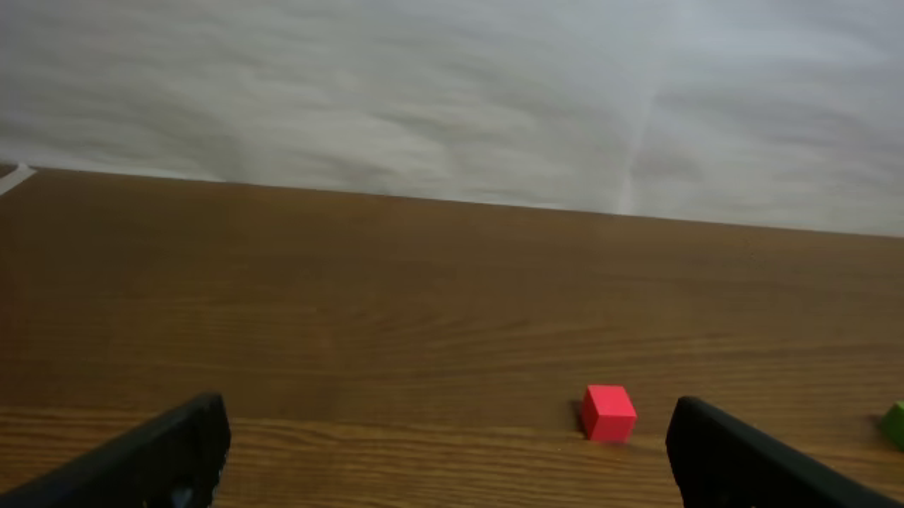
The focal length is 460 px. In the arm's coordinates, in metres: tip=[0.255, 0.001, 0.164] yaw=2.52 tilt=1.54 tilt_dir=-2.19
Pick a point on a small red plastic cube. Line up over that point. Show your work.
Small red plastic cube: at (608, 411)
Spot straight below the gripper: below the image
Offset right in the image: about 0.114 m
Offset up in the image: about 0.155 m
Image right, in the arm's axes = (cos(yaw), sin(yaw)) = (cos(2.52), sin(2.52)) = (-0.813, 0.582)
Image up, in the arm's axes = (-sin(yaw), cos(yaw)) = (-0.582, -0.813)
Move = offset right * image right + offset up * image up = 0.114 * (-0.813, 0.582) + 0.155 * (-0.582, -0.813) = (-0.183, -0.060) m
Target = tip + move = (0.255, 0.001) + (-0.183, -0.060) = (0.072, -0.059) m
Distance to move = sqrt((-0.183)^2 + (-0.060)^2) = 0.193 m
Already lined up (within 0.02 m)? 0.193 >= 0.02, so no
